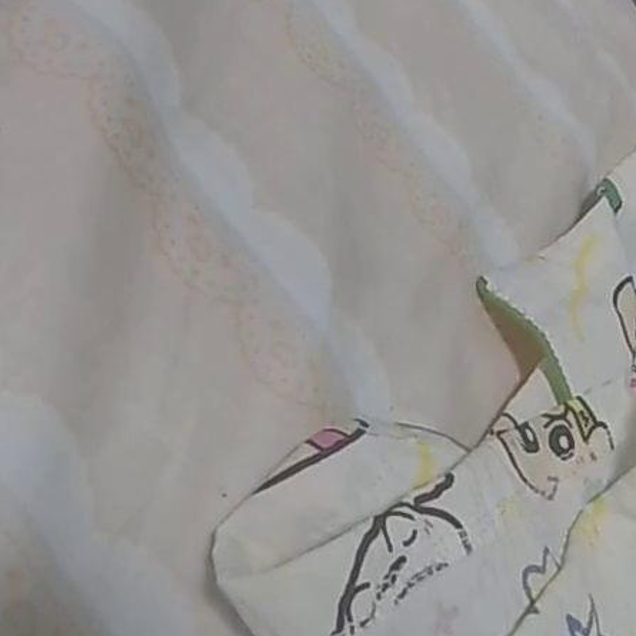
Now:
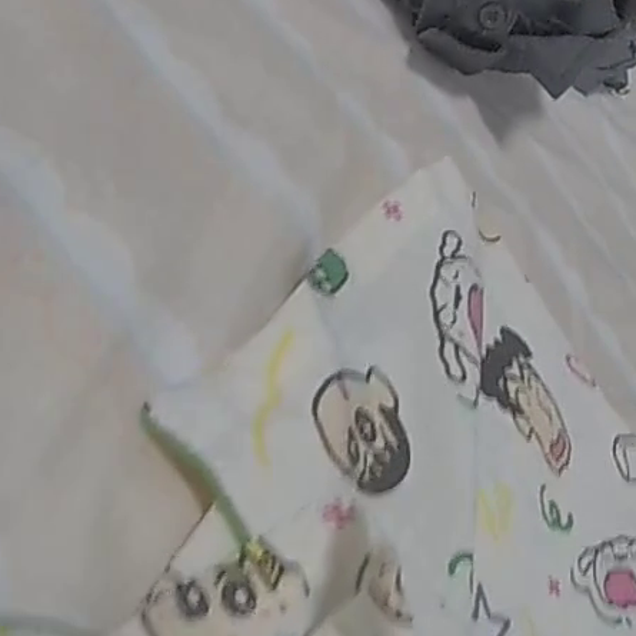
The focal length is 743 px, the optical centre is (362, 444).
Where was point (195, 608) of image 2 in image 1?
[529, 444]
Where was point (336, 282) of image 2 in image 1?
[616, 205]
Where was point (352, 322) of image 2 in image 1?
[629, 240]
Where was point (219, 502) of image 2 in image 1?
[544, 364]
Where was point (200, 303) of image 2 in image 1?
[517, 204]
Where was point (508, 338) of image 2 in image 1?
out of view
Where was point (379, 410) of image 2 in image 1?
out of view
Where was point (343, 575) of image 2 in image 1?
out of view
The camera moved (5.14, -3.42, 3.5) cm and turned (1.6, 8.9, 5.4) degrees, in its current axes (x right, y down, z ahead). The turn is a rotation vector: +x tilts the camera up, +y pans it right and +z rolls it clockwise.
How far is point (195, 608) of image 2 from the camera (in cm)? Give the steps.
Same point in image 1: (529, 444)
Lens distortion: small
Without the rotation = (529, 444) rotated by (-1.6, -8.9, -5.4) degrees = (411, 455)
Disparity in x = 411 − 195 = 216 px
Pixels from centre = 411 − 362 = 49 px
Depth = (focal length × move right − pixels from centre × move ahead) ÷ disparity = (743 × 5.14 − 49 × 3.5) ÷ 216 = (3819.02 − 171.5) ÷ 216 = 3647.52 ÷ 216 = 16.9 cm
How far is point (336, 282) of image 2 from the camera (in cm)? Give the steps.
Same point in image 1: (616, 205)
Lens distortion: too large to triangulate
Estimated depth ≈ 23.2 cm
